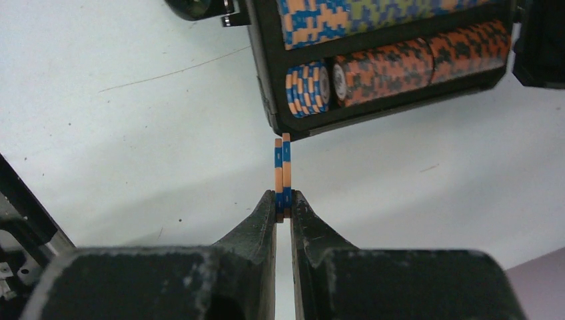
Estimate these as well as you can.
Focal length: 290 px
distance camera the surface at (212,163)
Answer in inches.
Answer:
10.9 in from the camera.
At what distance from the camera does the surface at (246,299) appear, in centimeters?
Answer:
4.0 cm, roughly.
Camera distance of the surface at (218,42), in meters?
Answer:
Depth: 0.235 m.
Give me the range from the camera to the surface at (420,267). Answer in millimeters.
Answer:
Approximately 33 mm.
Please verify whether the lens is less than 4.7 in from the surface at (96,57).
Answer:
No
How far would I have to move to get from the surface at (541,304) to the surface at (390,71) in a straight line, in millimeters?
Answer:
Just about 496 mm.
